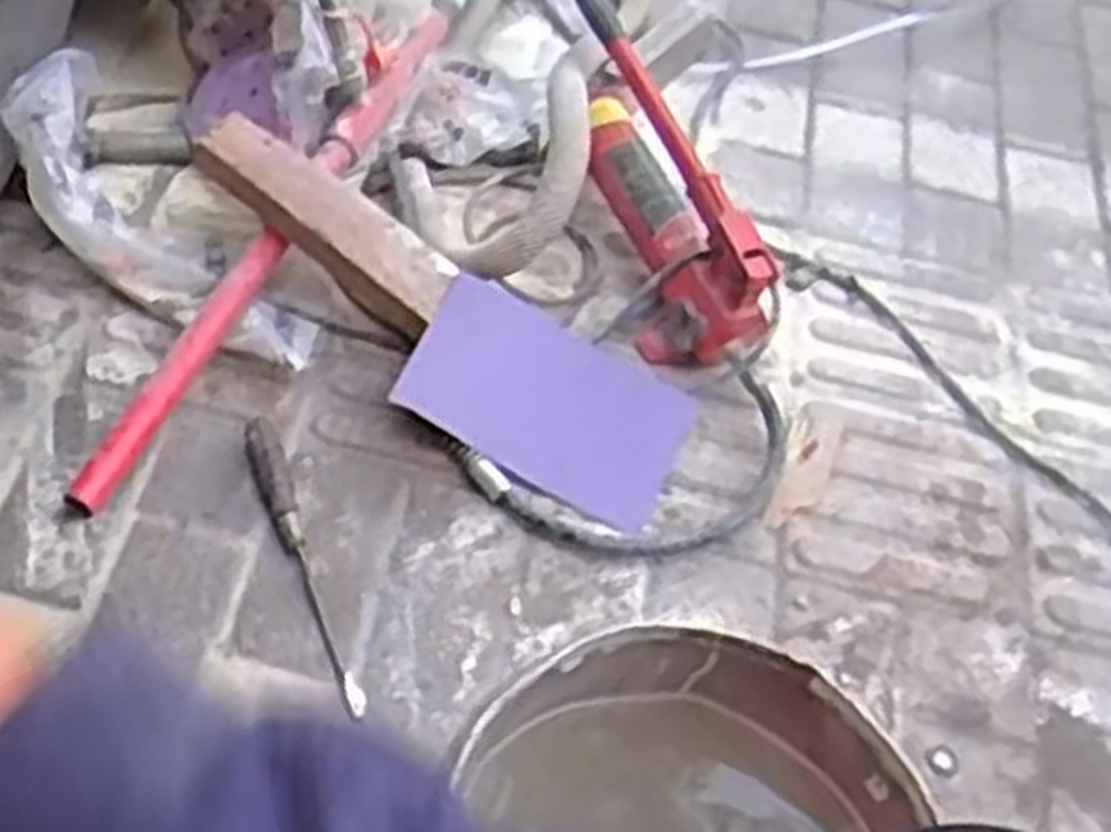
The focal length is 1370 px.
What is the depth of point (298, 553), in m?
1.020
